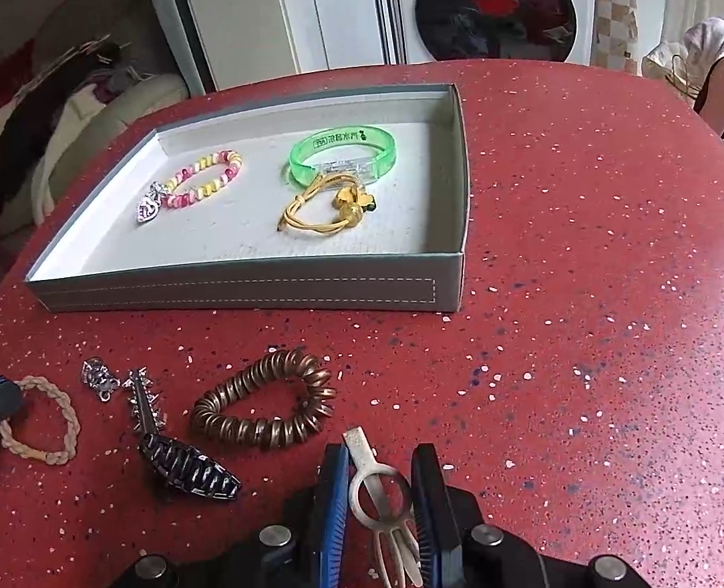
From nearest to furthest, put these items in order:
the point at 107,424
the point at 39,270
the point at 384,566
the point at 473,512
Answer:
1. the point at 473,512
2. the point at 384,566
3. the point at 107,424
4. the point at 39,270

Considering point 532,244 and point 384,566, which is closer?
point 384,566

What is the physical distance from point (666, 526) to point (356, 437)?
0.410 feet

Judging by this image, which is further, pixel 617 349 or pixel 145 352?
pixel 145 352

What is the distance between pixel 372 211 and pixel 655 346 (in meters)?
0.173

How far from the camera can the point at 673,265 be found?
7.41 inches

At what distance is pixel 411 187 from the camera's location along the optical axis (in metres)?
0.256

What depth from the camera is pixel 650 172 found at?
0.253 m

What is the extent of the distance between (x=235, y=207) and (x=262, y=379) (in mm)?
152

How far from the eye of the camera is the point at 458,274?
0.547ft

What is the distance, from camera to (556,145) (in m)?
0.285

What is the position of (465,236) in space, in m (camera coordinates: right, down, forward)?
(0.043, -0.025, 0.168)

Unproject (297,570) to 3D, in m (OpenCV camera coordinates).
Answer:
(-0.012, 0.050, 0.062)

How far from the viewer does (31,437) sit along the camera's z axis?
0.177 m

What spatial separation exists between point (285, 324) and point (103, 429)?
113mm

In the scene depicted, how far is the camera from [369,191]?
25.9cm

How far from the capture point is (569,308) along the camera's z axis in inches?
7.07

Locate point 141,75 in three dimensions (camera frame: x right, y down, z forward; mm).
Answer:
(-683, -709, 1021)

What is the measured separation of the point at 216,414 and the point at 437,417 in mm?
87

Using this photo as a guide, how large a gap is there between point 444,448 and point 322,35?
1.419m

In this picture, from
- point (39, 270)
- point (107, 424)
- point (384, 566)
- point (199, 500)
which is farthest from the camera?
point (39, 270)

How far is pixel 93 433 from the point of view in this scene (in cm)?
17.3

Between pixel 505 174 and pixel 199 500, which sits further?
pixel 505 174
